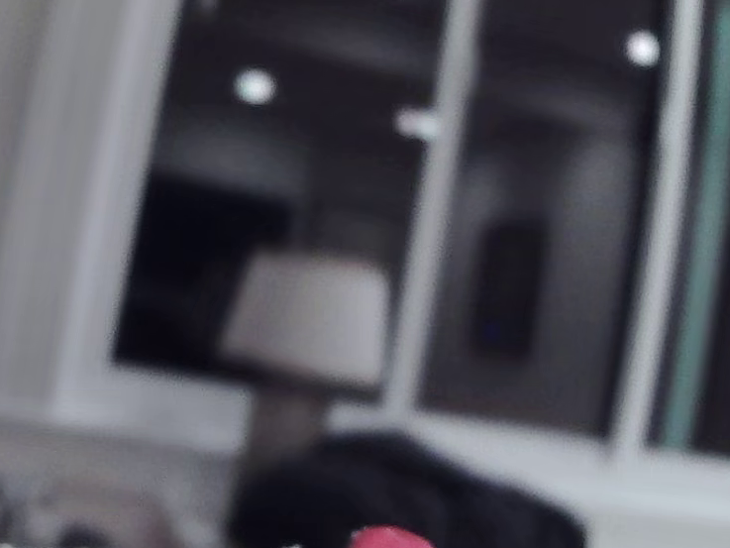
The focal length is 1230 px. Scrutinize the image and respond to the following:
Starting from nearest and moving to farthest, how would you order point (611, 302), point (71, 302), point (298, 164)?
point (71, 302) < point (298, 164) < point (611, 302)

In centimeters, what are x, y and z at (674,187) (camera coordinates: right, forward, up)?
(52.7, 200.3, 14.8)

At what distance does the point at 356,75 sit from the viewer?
1858mm

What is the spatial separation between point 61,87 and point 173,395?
18.34 inches

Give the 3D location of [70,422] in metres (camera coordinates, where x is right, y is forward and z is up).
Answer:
(-0.404, 1.653, -0.206)

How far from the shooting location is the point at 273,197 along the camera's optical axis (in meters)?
1.82

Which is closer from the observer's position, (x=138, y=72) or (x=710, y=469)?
(x=138, y=72)

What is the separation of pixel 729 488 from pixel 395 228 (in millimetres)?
739

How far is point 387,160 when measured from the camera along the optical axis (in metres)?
1.87

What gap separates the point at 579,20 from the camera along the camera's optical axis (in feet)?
6.43

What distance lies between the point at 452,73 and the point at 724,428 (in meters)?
0.77

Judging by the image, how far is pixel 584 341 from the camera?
1.97m

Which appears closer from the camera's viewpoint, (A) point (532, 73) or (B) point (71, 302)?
(B) point (71, 302)

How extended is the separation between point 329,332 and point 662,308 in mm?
892

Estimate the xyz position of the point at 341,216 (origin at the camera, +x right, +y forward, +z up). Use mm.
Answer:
(-35, 1851, 87)

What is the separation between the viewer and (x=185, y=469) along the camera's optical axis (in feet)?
5.52

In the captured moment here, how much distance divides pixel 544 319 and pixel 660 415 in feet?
0.90

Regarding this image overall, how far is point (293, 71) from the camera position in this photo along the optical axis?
5.998ft

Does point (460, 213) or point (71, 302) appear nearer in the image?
point (71, 302)

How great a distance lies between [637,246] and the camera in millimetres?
1988

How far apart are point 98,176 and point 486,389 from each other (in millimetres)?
691

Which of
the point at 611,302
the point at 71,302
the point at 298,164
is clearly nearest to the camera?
the point at 71,302

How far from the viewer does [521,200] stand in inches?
76.10
